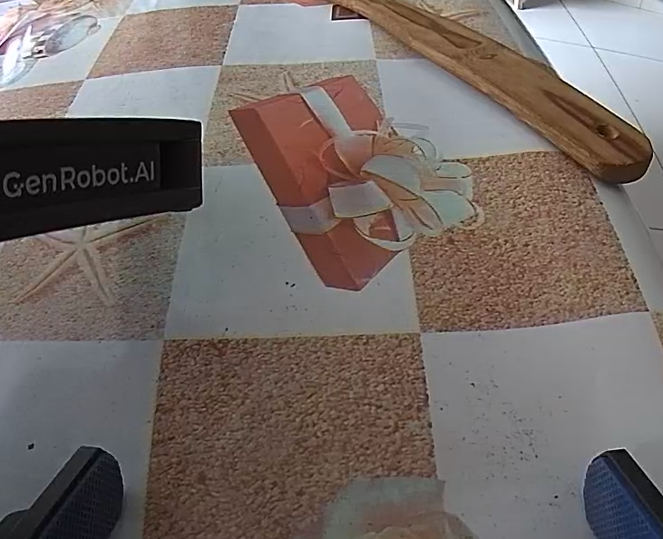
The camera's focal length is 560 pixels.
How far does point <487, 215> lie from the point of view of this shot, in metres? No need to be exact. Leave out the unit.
0.16
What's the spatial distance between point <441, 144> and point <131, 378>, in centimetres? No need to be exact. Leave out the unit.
12
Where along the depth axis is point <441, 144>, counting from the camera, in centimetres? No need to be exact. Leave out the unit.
18
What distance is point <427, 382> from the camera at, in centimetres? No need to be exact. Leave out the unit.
13
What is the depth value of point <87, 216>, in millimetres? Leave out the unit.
95
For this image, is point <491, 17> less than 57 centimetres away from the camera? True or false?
true
